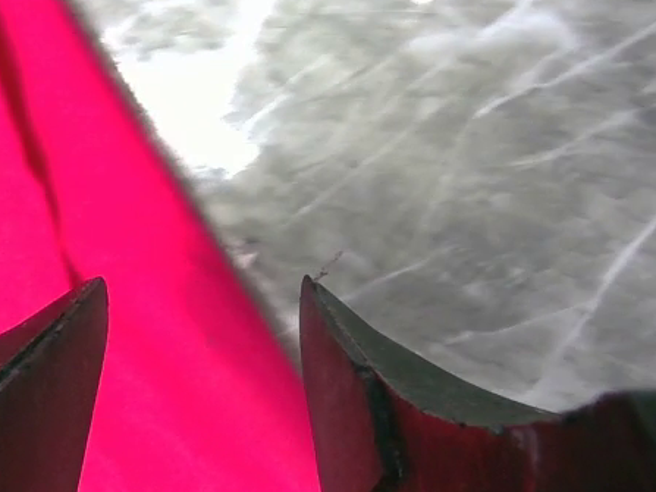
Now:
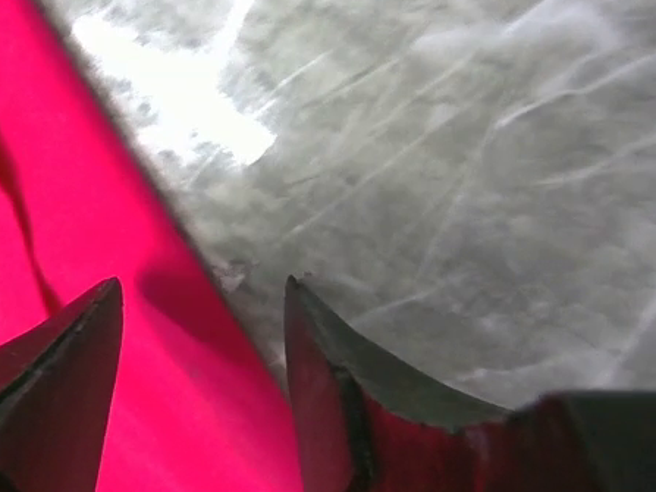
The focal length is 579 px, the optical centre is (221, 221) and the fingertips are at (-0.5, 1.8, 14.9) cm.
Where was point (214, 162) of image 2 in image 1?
[230, 151]
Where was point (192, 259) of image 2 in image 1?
[209, 239]
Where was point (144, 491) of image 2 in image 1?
[158, 460]
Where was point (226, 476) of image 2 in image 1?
[239, 442]
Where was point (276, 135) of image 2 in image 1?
[286, 126]
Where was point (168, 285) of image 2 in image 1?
[186, 262]
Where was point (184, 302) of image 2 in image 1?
[201, 278]
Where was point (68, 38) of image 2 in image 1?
[98, 41]
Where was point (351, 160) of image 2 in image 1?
[352, 147]
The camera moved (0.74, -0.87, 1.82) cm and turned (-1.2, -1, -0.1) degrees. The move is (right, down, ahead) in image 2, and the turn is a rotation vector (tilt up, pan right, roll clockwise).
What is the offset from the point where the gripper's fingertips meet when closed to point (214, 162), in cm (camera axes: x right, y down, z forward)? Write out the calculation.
In image 1: (230, 151)
Lens distortion: small
With the camera's turn undone = (230, 151) rotated by (1.2, 1, 0.1) degrees = (240, 139)
Parallax in x = 240 - 214 = 26 px
Pixels from centre = 240 - 221 = 19 px
Depth = (focal length * move right - pixels from centre * move ahead) / parallax = (579 * 0.74 - 19 * 1.82) / 26 = (428.46 - 34.58) / 26 = 393.88 / 26 = 15.1 cm
Right of the camera = (x - centre x) * depth / focal length = (214 - 221) * 15.1 / 579 = -0.2 cm
Down from the camera = (y - centre y) * depth / focal length = (162 - 221) * 15.1 / 579 = -1.5 cm
Offset = (right, down, depth) - fingertips = (-0.2, -1.5, 15.1) - (-0.5, 1.8, 14.9) = (0.3, -3.3, 0.2) cm
Would closing now pinch that exact spot? no
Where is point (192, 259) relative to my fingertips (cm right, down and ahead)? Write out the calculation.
In image 1: (209, 239)
Lens distortion: small
With the camera's turn undone = (209, 239) rotated by (1.2, 1, 0.1) degrees = (219, 227)
Parallax in y = 227 - 259 = -32 px
Pixels from centre = 227 - 221 = 6 px
Depth = (focal length * move down - pixels from centre * move ahead) / parallax = (579 * (-0.87) - 6 * 1.82) / (-32) = (-503.73 - 10.92) / (-32) = -514.65 / (-32) = 16.1 cm
Right of the camera = (x - centre x) * depth / focal length = (192 - 221) * 16.1 / 579 = -0.8 cm
Down from the camera = (y - centre y) * depth / focal length = (259 - 221) * 16.1 / 579 = 1.1 cm
Offset = (right, down, depth) - fingertips = (-0.8, 1.1, 16.1) - (-0.5, 1.8, 14.9) = (-0.3, -0.7, 1.2) cm
Would closing now pinch that exact spot? maybe
